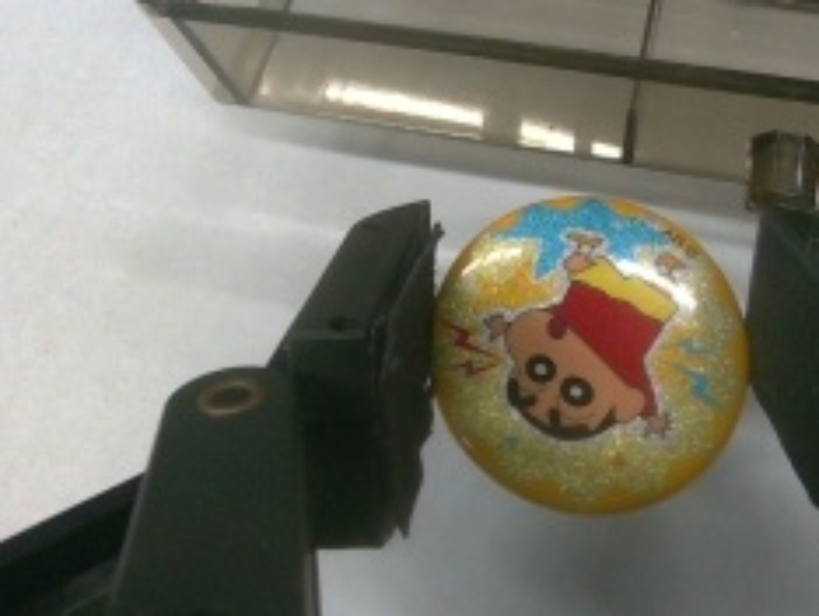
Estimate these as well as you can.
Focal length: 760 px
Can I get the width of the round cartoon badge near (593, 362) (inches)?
1.4
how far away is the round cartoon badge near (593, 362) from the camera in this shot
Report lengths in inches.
3.3
